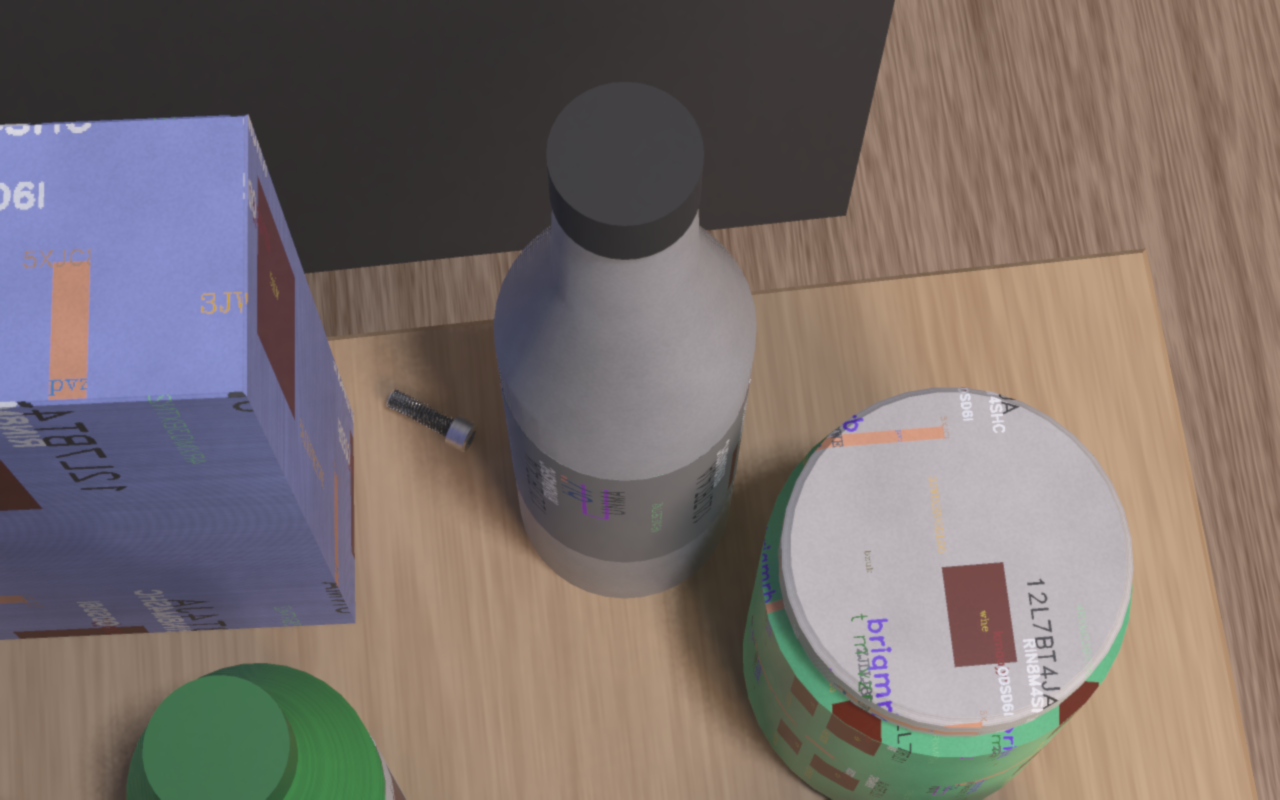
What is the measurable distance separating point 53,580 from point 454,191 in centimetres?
71.4

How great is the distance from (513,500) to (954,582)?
0.555ft

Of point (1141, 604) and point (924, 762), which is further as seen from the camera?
point (1141, 604)

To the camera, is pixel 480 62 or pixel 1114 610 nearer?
pixel 1114 610

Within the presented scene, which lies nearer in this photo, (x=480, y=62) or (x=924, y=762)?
(x=924, y=762)

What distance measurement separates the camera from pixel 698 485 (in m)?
0.57

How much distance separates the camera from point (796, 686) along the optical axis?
550 millimetres

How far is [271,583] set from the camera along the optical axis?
1.970 ft

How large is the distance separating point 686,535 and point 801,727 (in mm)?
60

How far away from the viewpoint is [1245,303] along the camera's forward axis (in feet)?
4.47

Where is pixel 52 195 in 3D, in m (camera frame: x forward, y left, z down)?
(0.473, 0.120, -0.042)

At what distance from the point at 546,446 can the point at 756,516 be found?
135mm

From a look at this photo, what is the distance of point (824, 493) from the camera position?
53.6 cm

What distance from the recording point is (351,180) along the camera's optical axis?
125.1 cm

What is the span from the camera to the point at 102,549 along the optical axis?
1.843 feet

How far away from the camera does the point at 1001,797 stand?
633 mm

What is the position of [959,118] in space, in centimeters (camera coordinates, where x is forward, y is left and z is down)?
(140.1, -19.3, -17.0)
